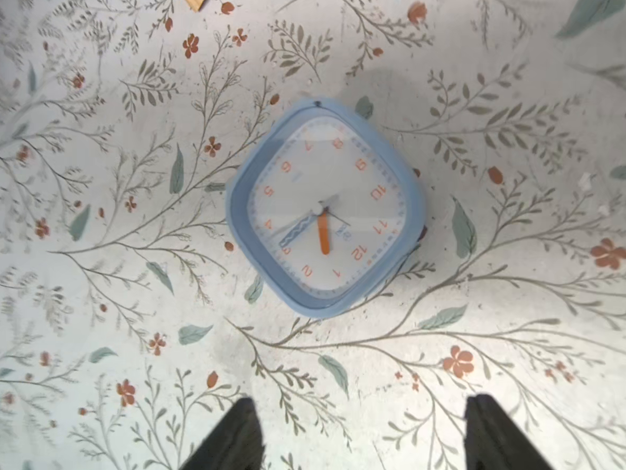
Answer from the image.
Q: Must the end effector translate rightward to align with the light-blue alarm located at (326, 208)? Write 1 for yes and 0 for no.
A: 0
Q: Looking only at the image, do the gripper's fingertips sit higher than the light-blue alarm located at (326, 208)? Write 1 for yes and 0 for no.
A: 0
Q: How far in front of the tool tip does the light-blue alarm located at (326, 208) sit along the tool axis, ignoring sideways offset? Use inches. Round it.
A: 5 in
